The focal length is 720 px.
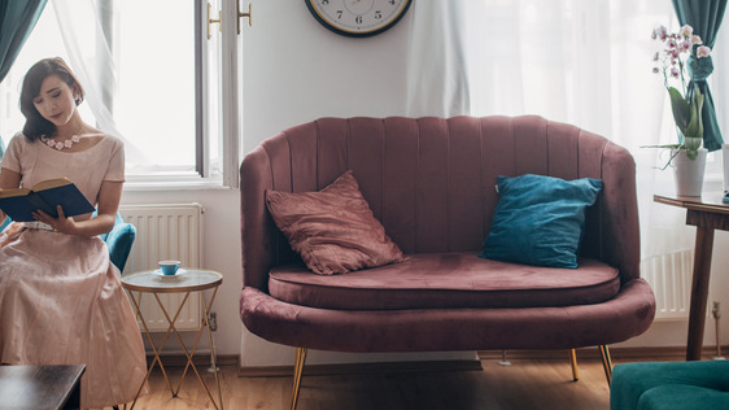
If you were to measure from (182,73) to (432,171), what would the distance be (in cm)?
130

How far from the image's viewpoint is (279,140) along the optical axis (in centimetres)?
293

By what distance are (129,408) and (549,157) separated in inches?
76.0

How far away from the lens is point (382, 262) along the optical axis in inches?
107

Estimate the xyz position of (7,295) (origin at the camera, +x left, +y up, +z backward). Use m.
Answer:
(1.15, -0.29, -2.43)

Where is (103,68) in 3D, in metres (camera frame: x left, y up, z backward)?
(1.18, 0.62, -3.35)

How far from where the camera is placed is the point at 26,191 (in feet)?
7.79

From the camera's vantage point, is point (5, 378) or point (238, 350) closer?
point (5, 378)

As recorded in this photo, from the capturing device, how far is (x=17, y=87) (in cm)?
339

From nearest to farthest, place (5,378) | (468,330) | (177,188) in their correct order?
(5,378), (468,330), (177,188)

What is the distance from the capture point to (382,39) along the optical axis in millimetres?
3252

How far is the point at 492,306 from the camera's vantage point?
2357 mm

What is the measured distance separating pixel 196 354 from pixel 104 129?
110 cm

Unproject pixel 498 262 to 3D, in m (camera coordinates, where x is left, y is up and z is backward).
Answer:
(-0.51, -0.22, -2.73)

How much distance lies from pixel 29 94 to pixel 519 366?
7.40ft

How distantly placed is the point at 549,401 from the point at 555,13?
1697mm

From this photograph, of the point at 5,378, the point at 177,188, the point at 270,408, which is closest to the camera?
the point at 5,378

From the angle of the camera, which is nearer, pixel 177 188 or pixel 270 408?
pixel 270 408

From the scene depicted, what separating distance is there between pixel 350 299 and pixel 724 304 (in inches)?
77.9

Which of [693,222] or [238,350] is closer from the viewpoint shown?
[693,222]

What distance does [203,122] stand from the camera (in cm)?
339

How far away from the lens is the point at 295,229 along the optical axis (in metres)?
2.69

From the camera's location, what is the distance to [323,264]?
2588 millimetres
